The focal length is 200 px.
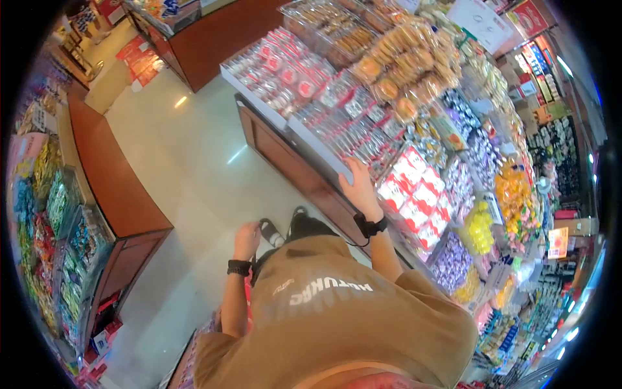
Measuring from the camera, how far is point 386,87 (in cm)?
56.2

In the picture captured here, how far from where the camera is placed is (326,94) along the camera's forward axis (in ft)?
1.956

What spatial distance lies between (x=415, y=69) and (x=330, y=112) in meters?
0.322

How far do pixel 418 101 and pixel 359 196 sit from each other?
41.9 centimetres

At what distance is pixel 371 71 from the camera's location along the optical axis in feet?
1.758

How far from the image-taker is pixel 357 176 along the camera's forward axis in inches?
18.87

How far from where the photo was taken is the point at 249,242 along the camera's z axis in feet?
1.816

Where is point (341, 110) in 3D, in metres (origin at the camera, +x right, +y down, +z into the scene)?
(0.112, -0.273, 0.638)

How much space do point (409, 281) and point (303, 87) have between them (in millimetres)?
656

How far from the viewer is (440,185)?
66.0 cm

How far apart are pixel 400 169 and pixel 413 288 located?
0.436 meters

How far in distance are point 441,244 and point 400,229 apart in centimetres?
30.2

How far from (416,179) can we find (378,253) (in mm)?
349

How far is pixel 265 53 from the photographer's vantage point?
1.984ft

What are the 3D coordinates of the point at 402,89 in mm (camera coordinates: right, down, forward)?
(324, -351, 572)

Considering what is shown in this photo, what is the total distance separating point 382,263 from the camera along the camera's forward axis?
0.453 m

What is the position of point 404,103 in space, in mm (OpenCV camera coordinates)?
(307, -280, 542)

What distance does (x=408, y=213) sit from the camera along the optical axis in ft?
2.004
